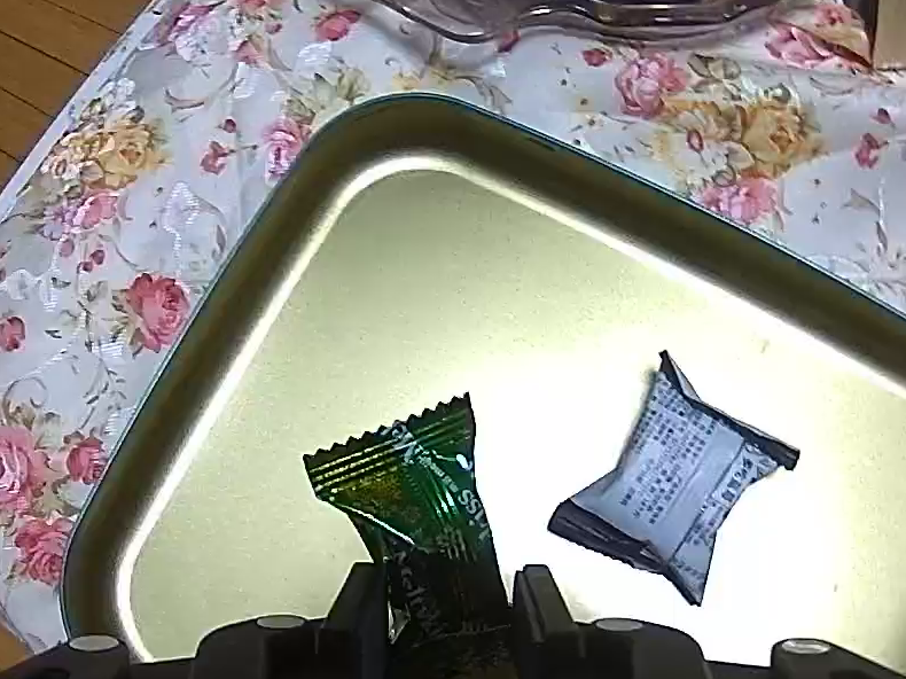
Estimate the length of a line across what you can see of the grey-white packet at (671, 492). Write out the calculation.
Actual size ~ 5.1 cm
Endpoints: (624, 562), (725, 414)
Size in pixels = sqrt((725 - 624)**2 + (562 - 414)**2) = 179 px
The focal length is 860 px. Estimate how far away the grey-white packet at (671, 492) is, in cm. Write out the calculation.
Depth = focal length * actual size / size in pixels = 860 * 5.1 / 179 = 24.5 cm
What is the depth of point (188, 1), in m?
0.292
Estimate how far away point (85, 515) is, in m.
0.226
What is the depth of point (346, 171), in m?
0.274
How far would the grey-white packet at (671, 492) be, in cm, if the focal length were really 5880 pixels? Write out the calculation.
Depth = focal length * actual size / size in pixels = 5880 * 5.1 / 179 = 167.5 cm
